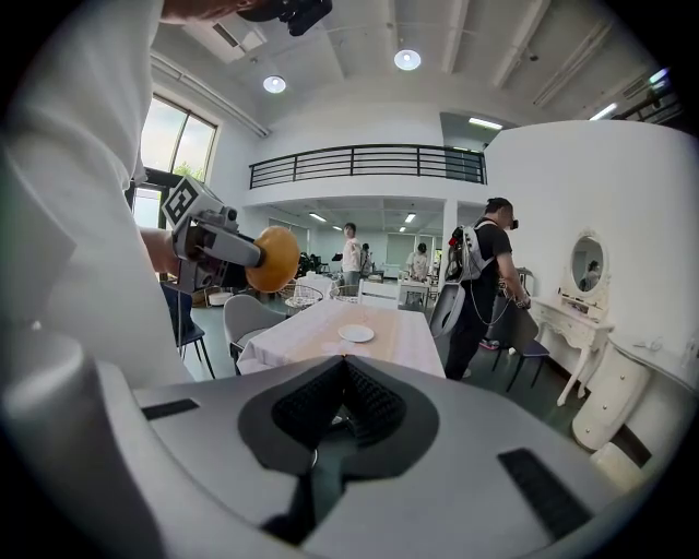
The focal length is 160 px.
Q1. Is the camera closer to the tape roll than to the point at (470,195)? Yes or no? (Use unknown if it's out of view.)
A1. unknown

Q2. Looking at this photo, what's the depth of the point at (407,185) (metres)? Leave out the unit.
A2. 3.18

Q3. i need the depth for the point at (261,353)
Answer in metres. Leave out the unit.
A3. 0.53

